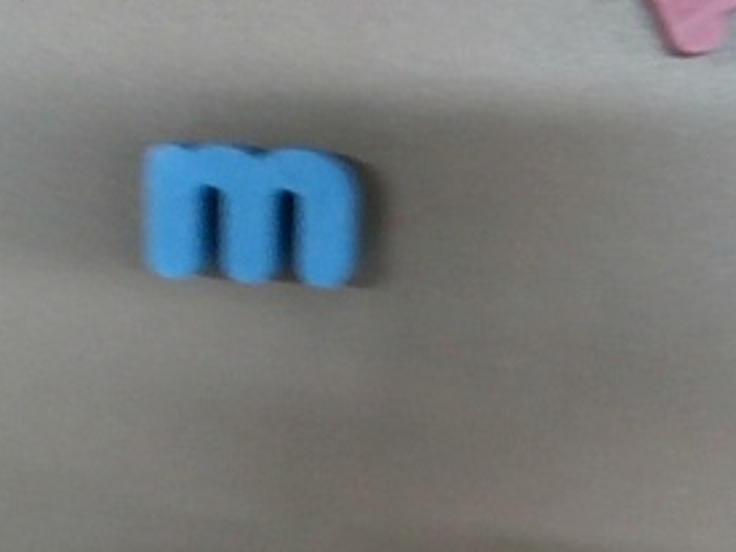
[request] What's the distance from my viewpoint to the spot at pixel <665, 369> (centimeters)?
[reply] 18.1 cm
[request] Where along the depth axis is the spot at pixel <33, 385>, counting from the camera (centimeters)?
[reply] 20.4 cm
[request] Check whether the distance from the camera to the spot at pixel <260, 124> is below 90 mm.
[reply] no
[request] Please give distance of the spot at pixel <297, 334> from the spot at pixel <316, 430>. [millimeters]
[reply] 19 mm
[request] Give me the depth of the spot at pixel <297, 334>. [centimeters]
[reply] 19.3 cm
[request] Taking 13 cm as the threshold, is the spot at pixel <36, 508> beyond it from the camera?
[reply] yes
